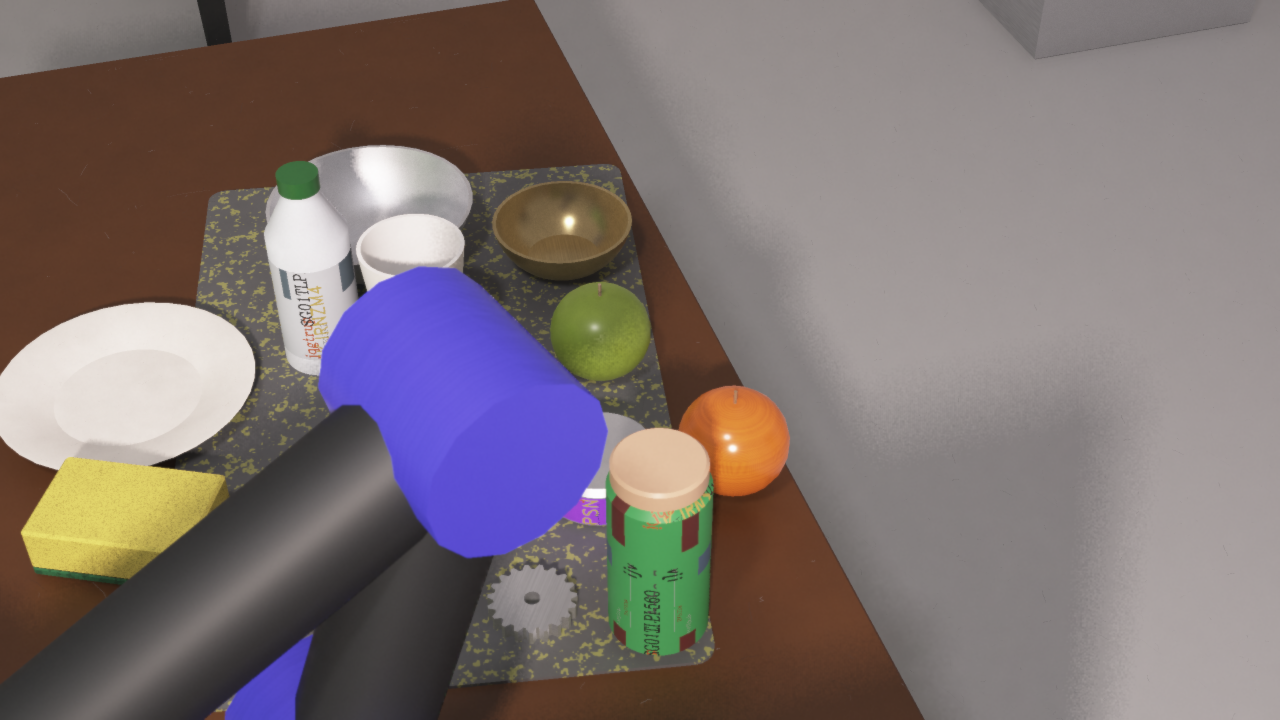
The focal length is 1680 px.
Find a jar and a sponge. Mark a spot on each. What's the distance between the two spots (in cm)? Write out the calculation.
Jar: at (659, 540), depth ≈ 98.9 cm
Sponge: at (115, 517), depth ≈ 110.3 cm
Gap across the image ≈ 35.6 cm
Depth gap = 110.3 - 98.9 = 11.4 cm
Total distance = √(gap across the image² + depth gap²) = √(35.6² + 11.4²) = 37.4 cm
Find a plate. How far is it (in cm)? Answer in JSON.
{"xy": [125, 385], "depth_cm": 125.6}
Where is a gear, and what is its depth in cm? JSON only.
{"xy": [526, 615], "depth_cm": 107.6}
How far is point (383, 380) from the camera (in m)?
0.686
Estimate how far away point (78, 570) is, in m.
1.108
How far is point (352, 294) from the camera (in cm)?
124.7
